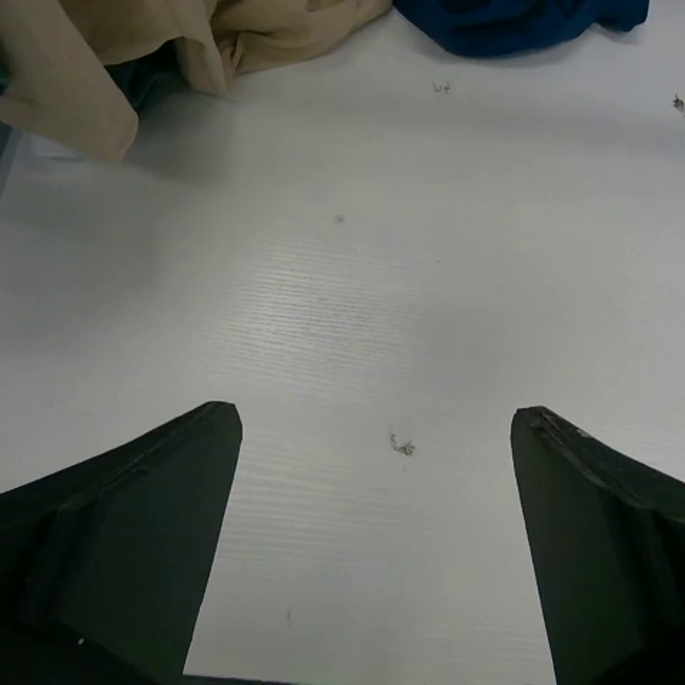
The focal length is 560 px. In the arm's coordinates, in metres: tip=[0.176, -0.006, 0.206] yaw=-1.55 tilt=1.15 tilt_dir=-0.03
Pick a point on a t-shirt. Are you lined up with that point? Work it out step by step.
T-shirt: at (514, 22)
Spot straight below the gripper: (344, 464)
Error right in the image ≈ 0.115 m
Error up in the image ≈ 0.325 m
Image right, in the arm's axes = (cos(yaw), sin(yaw)) = (cos(-1.55), sin(-1.55)) = (0.021, -1.000)
Image up, in the arm's axes = (-sin(yaw), cos(yaw)) = (1.000, 0.021)
Move = error right × image right + error up × image up = 0.115 × (0.021, -1.000) + 0.325 × (1.000, 0.021) = (0.327, -0.108) m
New position = tip + move = (0.176, -0.006) + (0.327, -0.108) = (0.503, -0.114) m
Length of the move = √(0.327² + (-0.108)²) = 0.344 m
Lined up (within 0.02 m)? 0.344 ≥ 0.02, so no
